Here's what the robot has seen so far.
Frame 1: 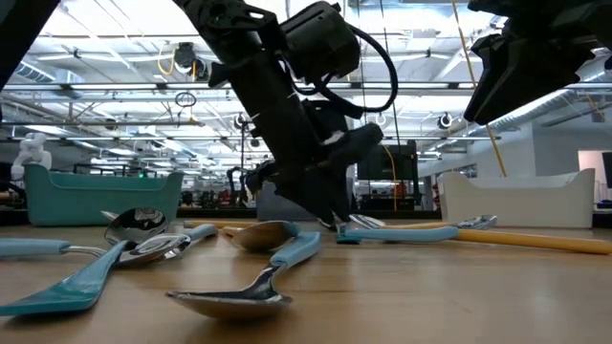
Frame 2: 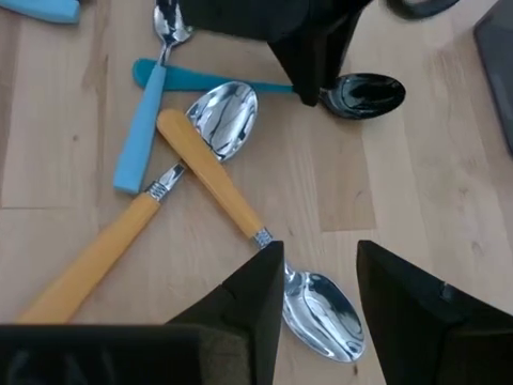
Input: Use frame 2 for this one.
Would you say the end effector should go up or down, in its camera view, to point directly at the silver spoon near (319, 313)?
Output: Down.
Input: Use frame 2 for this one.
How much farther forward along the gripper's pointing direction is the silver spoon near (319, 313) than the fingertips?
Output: 0.071 m.
